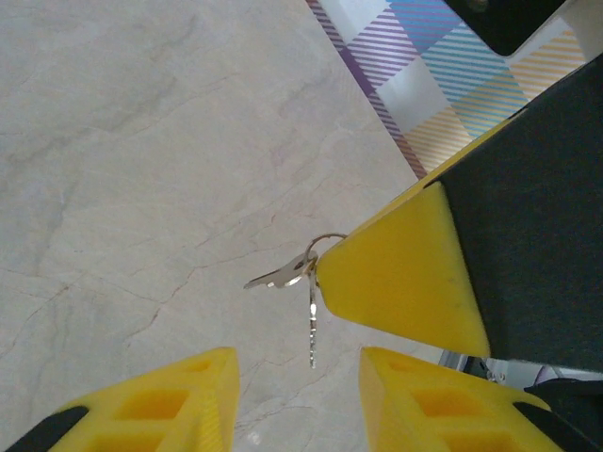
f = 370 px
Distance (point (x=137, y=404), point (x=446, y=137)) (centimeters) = 61.1
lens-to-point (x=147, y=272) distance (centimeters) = 24.4
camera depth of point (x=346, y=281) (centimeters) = 8.6
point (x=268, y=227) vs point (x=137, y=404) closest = point (x=137, y=404)
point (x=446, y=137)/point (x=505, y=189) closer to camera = point (x=505, y=189)
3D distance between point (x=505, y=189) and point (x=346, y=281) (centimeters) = 3.8
